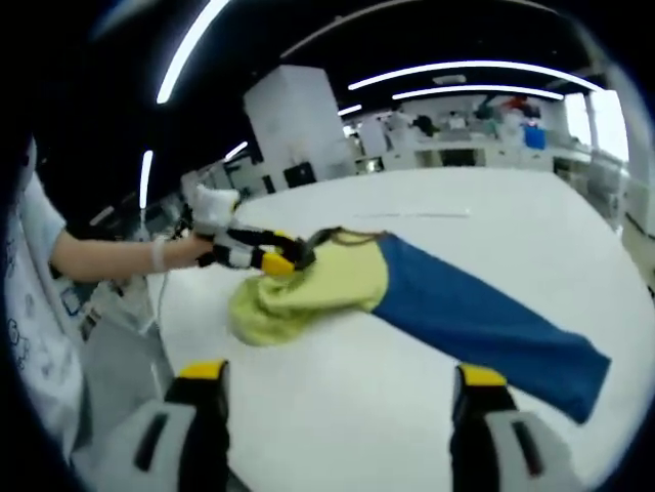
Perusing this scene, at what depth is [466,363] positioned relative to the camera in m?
0.170

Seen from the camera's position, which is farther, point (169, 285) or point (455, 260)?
point (169, 285)

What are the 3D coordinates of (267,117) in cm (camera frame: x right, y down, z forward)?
(-103.9, -219.8, 254.8)

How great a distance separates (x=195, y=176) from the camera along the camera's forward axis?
4766mm

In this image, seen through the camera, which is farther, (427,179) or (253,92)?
(253,92)

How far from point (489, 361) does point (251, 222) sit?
3.420 feet

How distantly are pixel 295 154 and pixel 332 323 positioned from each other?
293.5 centimetres

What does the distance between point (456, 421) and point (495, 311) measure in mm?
198

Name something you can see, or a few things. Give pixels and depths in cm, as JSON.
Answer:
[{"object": "garment", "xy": [337, 282], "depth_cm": 31.9}]

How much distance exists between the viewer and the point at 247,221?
1031mm

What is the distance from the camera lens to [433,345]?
203mm

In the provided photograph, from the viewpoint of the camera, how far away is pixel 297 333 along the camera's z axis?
0.277 m

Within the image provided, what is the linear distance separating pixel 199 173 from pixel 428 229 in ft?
21.343

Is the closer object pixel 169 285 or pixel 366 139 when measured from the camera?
pixel 169 285

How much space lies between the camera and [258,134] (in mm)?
2785

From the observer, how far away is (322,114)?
2.653 metres

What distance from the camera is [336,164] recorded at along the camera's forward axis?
2916 mm

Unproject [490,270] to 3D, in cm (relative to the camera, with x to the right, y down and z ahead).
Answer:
(22.9, 0.9, 26.1)
